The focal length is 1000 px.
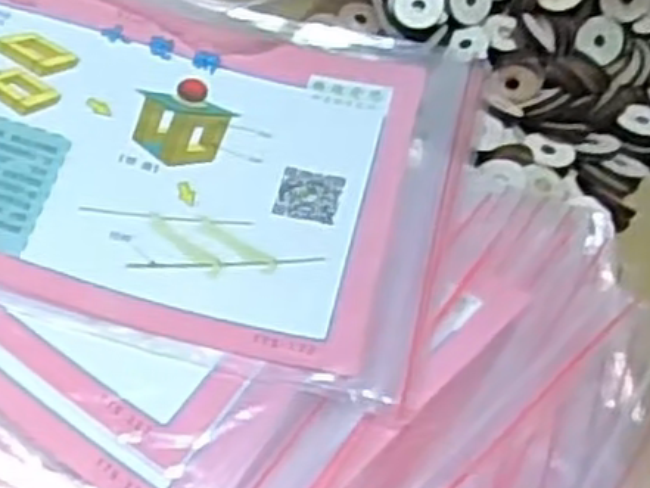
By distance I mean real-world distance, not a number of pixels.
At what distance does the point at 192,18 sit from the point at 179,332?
0.473ft

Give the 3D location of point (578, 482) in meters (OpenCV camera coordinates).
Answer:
(0.076, 0.075, 0.343)

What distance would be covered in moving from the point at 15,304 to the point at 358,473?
12.7cm

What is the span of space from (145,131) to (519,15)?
165 millimetres

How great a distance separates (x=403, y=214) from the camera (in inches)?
14.64

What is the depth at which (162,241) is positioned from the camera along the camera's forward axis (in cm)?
36.0

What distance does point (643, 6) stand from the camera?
0.446m

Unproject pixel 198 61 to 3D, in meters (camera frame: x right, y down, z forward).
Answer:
(-0.052, -0.074, 0.404)

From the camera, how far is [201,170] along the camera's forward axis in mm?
379

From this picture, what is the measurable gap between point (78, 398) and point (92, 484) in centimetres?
2.9

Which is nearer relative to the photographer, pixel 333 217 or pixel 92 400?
pixel 92 400

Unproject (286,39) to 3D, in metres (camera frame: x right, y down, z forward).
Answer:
(-0.017, -0.085, 0.420)

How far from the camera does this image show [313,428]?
0.328 meters

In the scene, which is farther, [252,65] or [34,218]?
[252,65]

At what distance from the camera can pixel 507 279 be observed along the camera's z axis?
0.370m

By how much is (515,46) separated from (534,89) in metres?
0.020

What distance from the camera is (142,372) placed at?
13.08 inches

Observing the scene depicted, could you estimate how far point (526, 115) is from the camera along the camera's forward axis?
43.2 cm

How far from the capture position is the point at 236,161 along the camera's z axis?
383 millimetres

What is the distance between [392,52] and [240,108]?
6.9 centimetres
